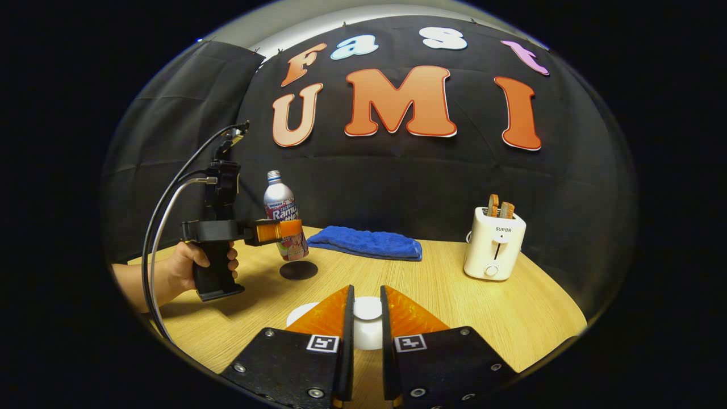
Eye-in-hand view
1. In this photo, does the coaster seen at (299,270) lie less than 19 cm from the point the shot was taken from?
no
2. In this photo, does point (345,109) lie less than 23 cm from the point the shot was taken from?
no
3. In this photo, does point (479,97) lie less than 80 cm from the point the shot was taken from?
yes
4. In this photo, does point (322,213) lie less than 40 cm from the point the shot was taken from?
no
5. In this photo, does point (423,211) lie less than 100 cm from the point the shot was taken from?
yes
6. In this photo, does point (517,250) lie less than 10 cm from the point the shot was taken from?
no
